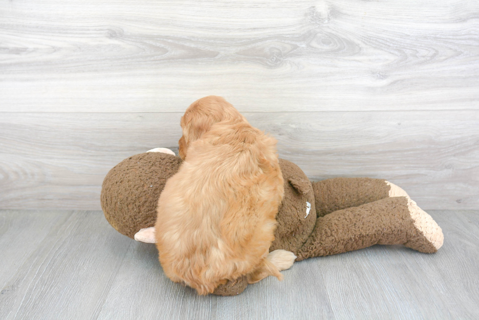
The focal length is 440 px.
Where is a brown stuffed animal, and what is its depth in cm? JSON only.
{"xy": [296, 214], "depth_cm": 70.7}
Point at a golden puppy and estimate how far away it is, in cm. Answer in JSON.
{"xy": [221, 202], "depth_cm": 59.5}
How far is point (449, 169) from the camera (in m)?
0.855
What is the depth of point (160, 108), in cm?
81.2
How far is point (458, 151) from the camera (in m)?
0.842
